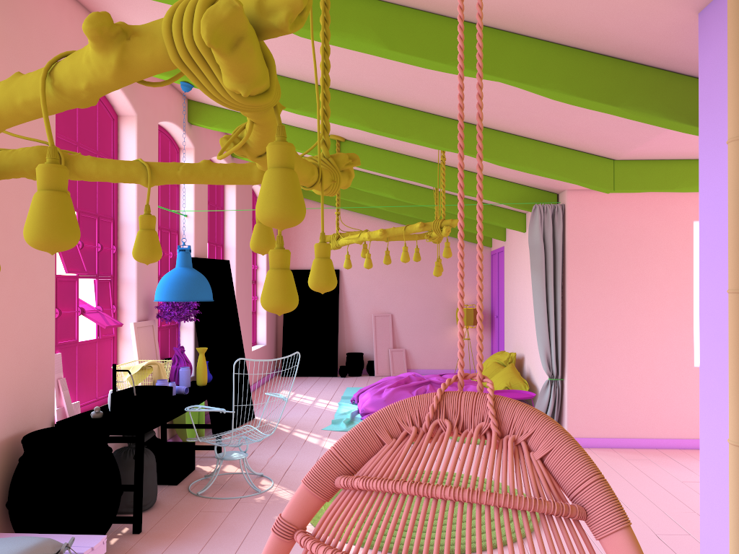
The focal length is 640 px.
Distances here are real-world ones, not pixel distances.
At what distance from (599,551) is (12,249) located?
4.48m

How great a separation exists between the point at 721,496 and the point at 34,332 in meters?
4.32

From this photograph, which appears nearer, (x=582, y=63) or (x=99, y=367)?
(x=582, y=63)

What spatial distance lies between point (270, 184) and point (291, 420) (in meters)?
7.84

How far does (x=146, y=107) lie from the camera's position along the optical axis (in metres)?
6.57

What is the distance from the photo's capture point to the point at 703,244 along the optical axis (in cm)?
289

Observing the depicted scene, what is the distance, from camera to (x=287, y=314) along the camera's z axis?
13.3 m

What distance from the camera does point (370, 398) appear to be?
29.5 ft

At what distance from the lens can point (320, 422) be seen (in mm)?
8644

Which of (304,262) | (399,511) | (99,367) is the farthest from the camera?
(304,262)

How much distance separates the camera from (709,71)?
9.30 ft

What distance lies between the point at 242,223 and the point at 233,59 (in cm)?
978

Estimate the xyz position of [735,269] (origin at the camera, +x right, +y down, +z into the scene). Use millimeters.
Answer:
(1212, -50, 2123)

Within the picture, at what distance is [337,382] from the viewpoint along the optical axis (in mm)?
12239

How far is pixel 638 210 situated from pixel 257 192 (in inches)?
288

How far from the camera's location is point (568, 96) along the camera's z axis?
143 inches

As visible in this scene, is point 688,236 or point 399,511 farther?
point 688,236

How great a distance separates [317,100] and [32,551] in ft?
8.90

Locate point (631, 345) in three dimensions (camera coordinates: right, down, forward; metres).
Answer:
(2.97, 0.70, 7.24)

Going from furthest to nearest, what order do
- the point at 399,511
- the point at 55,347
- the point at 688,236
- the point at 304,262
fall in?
1. the point at 304,262
2. the point at 688,236
3. the point at 55,347
4. the point at 399,511

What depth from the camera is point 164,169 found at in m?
2.29

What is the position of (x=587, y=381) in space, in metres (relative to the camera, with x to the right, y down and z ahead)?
(2.48, 1.11, 7.26)

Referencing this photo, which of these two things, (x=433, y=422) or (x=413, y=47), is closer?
(x=433, y=422)
